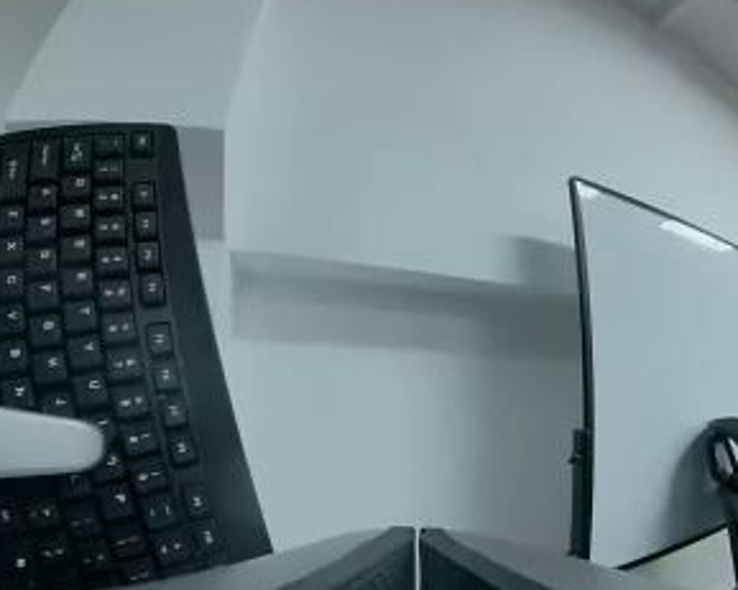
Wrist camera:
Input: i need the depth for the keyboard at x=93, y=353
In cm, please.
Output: Roughly 17.7 cm
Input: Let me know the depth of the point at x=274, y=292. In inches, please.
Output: Roughly 35.0 in
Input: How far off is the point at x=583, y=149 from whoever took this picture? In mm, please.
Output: Roughly 1047 mm
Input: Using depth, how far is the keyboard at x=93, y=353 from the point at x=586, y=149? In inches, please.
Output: Roughly 50.3 in
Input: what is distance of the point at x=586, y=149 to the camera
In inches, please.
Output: Roughly 41.3 in
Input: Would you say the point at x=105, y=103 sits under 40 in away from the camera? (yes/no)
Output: Yes
